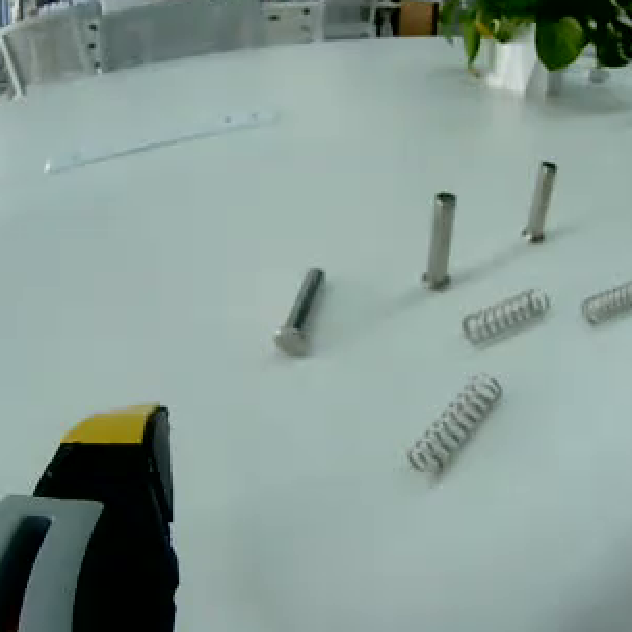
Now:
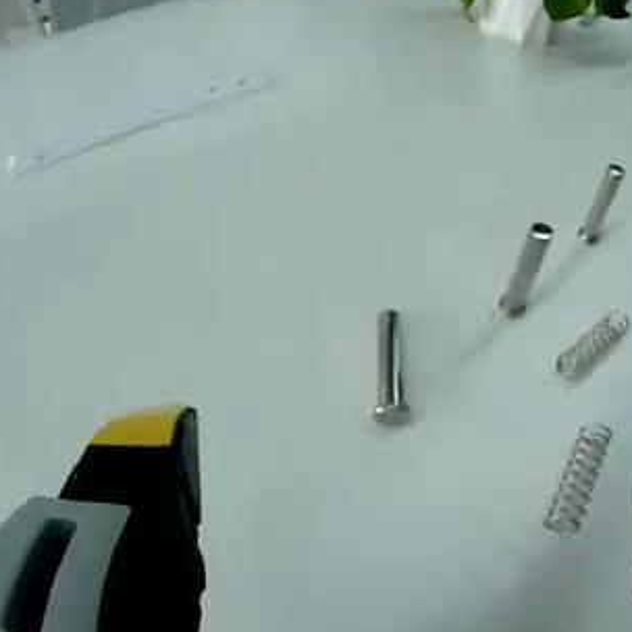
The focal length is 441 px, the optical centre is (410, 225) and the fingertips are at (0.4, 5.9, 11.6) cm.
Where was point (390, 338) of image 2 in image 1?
[311, 290]
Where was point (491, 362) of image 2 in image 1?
[403, 323]
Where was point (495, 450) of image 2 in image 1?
[382, 387]
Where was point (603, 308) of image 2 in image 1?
[526, 287]
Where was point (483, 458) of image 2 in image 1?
[367, 391]
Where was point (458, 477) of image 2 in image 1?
[339, 403]
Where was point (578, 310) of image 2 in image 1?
[504, 290]
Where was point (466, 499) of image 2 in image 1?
[340, 422]
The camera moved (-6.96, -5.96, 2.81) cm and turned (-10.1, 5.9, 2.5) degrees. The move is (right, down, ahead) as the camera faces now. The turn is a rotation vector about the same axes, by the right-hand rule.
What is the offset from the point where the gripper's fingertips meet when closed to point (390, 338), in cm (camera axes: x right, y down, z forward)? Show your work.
Match in image 1: (311, 290)
Lens distortion: small
With the camera's turn undone = (311, 290) rotated by (10.1, -5.9, -2.5) degrees = (265, 218)
Parallax in x = 265 - 390 = -125 px
Pixels from centre = 265 - 410 = -145 px
Depth = (focal length × move right - pixels from centre × move ahead) / parallax = (441 × (-6.96) - (-145) × 2.81) / (-125) = (-3069.36 - (-407.45)) / (-125) = -2661.91 / (-125) = 21.3 cm
Right of the camera = (x - centre x) × depth / focal length = (390 - 410) × 21.3 / 441 = -1.0 cm
Down from the camera = (y - centre y) × depth / focal length = (338 - 225) × 21.3 / 441 = 5.5 cm
Offset = (right, down, depth) - fingertips = (-1.0, 5.5, 21.3) - (0.4, 5.9, 11.6) = (-1.4, -0.4, 9.7) cm
Is that point where the fingertips would close? no
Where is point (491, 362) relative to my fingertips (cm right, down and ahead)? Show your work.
Match in image 1: (403, 323)
Lens distortion: small
With the camera's turn undone = (403, 323) rotated by (10.1, -5.9, -2.5) degrees = (360, 245)
Parallax in x = 360 - 491 = -131 px
Pixels from centre = 360 - 410 = -50 px
Depth = (focal length × move right - pixels from centre × move ahead) / parallax = (441 × (-6.96) - (-50) × 2.81) / (-131) = (-3069.36 - (-140.5)) / (-131) = -2928.86 / (-131) = 22.4 cm
Right of the camera ≈ 4.3 cm
Down from the camera ≈ 7.3 cm
Offset = (right, down, depth) - fingertips = (4.3, 7.3, 22.4) - (0.4, 5.9, 11.6) = (3.9, 1.4, 10.8) cm
Is that point where the fingertips would close? no
